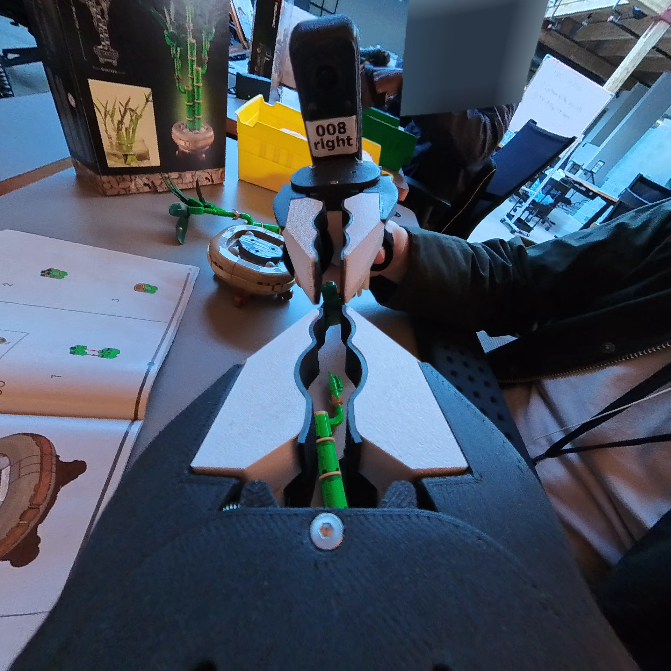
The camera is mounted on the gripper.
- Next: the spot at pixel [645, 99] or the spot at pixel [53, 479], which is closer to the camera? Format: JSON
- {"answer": "spot at pixel [53, 479]"}
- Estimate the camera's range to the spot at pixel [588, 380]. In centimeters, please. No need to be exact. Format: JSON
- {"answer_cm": 33}
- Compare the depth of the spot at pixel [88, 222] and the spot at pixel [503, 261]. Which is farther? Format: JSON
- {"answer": "spot at pixel [503, 261]"}
